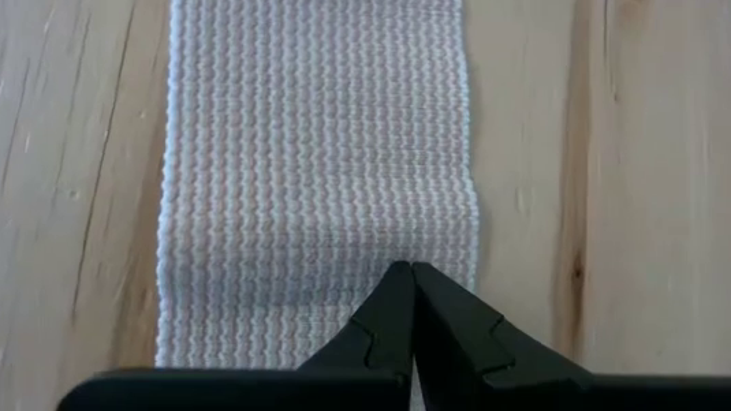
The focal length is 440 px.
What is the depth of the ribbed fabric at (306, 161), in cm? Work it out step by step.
Actual span ≈ 7.4 cm
Opposite edges: (166, 161), (467, 161)
Span in pixels = 467 − 166 = 301 px
Depth = focal length × actual span / span in pixels = 440 × 7.4 / 301 = 10.8 cm
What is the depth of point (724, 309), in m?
0.131
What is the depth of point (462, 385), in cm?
6.6
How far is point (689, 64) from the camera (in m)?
0.139
